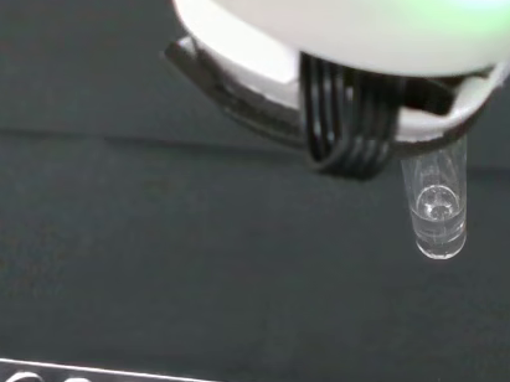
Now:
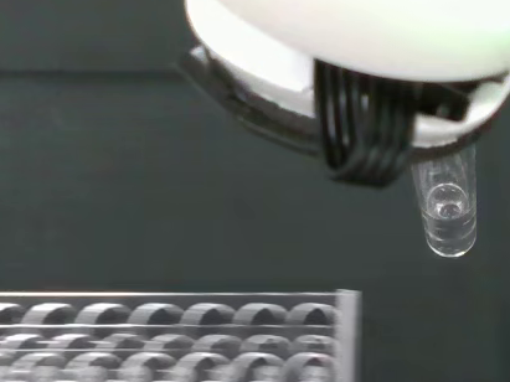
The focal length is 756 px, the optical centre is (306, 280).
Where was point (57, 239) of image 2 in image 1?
[182, 315]
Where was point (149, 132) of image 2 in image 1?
[283, 212]
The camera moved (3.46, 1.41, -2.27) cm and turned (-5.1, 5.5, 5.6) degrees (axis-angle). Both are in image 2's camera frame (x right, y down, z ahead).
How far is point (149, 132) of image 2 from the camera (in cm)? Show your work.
Same point in image 1: (283, 212)
Lens distortion: small
With the camera's turn undone = (283, 212) rotated by (5.1, -5.5, -5.6) degrees = (199, 149)
Parallax in x = 199 − 149 = 50 px
Pixels from centre = 199 − 306 = -107 px
Depth = (focal length × move right − pixels from centre × move ahead) ÷ parallax = (756 × 3.46 − (-107) × (-2.27)) ÷ 50 = (2615.76 − 242.89) ÷ 50 = 2372.87 ÷ 50 = 47.5 cm
